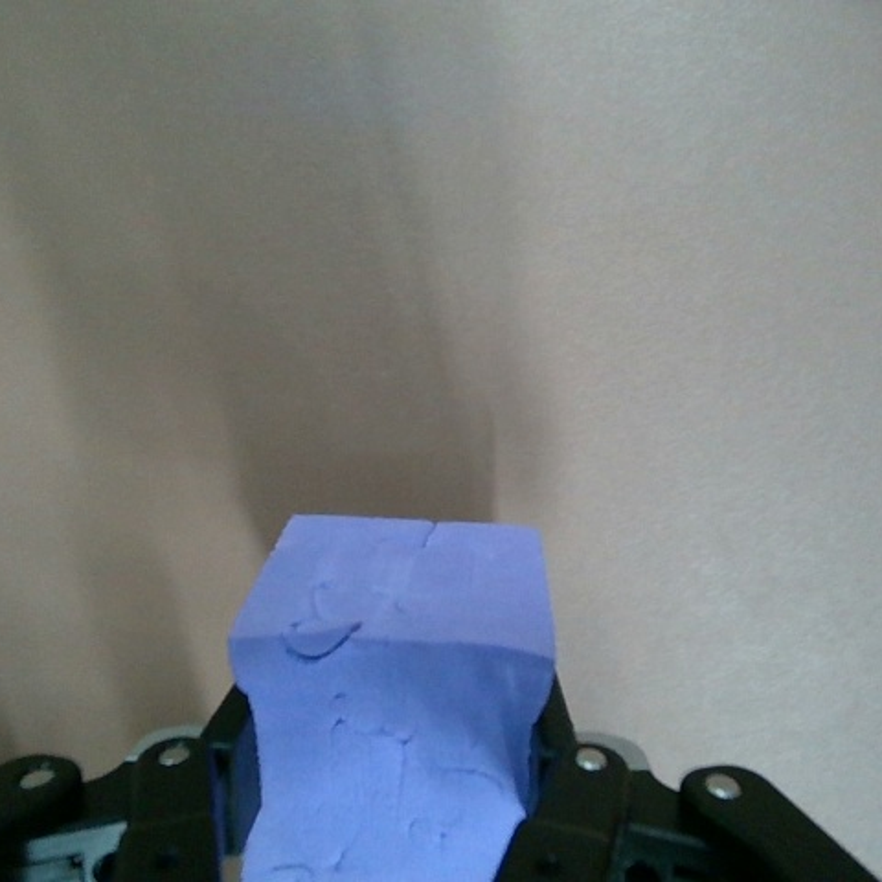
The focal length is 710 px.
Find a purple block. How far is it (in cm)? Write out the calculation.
Location: (394, 642)
Edge pixels: (250, 699), (544, 699)
Apparent size = 544 - 250 = 294 px
Physical size: about 5.2 cm
Distance from the camera = focal length * physical size / apparent size = 710 * 5.2 / 294 = 12.6 cm
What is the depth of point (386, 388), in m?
0.211
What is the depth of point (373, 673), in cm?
12.4
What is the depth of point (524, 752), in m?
0.125
